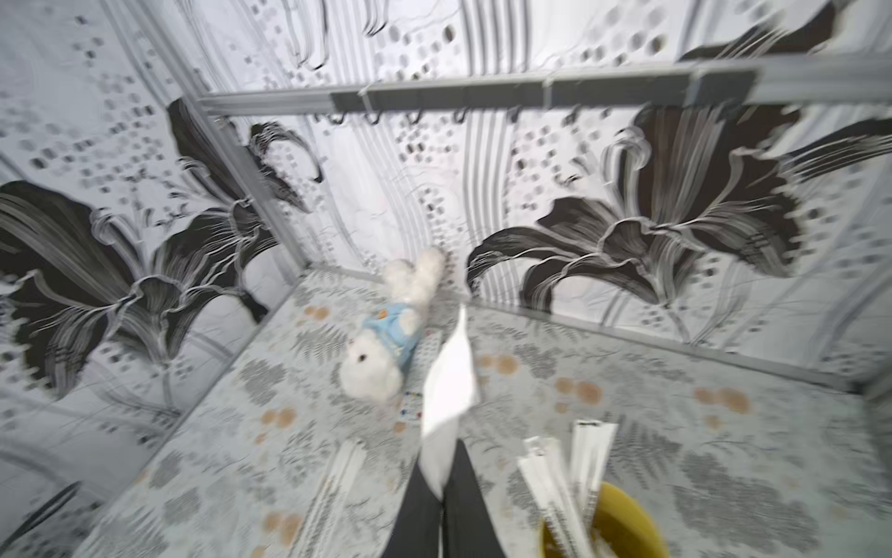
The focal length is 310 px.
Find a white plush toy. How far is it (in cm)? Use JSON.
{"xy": [379, 351], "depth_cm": 56.3}
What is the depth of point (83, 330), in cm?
55.0
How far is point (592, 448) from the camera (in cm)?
31.1
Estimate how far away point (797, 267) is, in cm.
42.4
